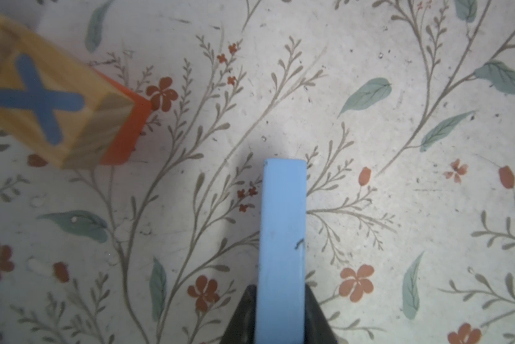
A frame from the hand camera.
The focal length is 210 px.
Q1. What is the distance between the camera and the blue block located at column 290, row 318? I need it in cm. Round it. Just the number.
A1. 7

